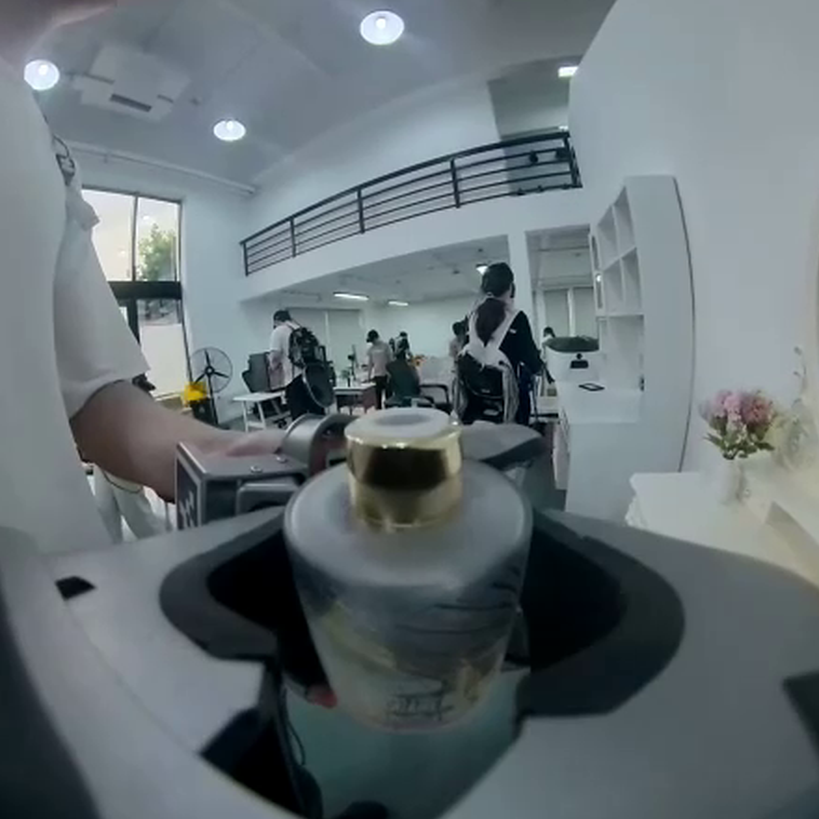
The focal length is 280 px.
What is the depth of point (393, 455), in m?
0.07
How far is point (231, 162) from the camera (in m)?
3.94
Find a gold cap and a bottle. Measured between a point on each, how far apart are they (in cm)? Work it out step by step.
Gold cap: at (404, 453), depth ≈ 7.3 cm
Bottle: at (408, 542), depth ≈ 7.1 cm
Offset in the image plane ≈ 2.6 cm
Depth offset = 7.3 - 7.1 = 0.2 cm
Total distance = sqrt(offset in the image plane^2 + depth offset^2) = sqrt(2.6^2 + 0.2^2) = 2.6 cm
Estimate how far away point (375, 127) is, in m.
3.62
